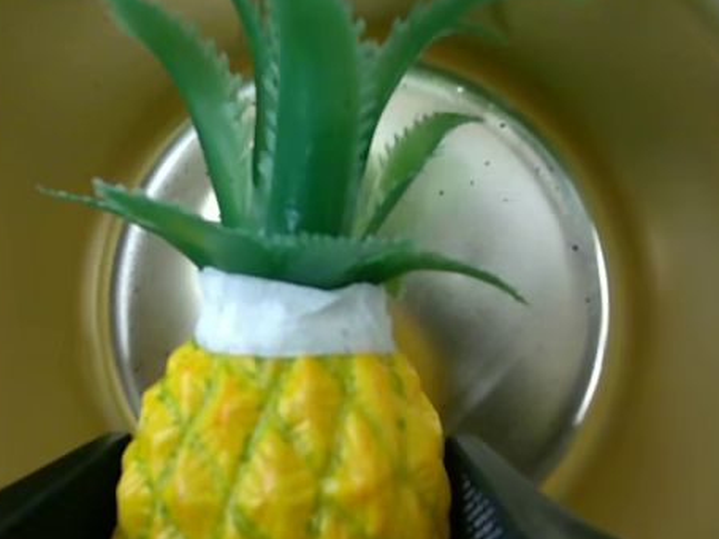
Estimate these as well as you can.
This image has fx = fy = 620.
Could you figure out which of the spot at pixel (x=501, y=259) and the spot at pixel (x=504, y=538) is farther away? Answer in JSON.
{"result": "spot at pixel (x=501, y=259)"}
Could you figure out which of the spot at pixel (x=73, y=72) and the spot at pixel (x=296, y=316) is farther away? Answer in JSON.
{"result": "spot at pixel (x=73, y=72)"}
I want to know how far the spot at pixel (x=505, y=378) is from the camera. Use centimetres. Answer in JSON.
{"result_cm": 14.3}
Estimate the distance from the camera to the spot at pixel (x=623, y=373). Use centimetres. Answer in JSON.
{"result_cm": 13.2}
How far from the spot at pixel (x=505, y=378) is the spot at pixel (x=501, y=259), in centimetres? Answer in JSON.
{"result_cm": 2.8}
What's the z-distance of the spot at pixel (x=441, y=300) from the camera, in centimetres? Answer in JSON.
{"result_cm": 14.5}
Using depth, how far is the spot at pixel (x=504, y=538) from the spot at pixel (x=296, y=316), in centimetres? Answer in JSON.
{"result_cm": 4.3}
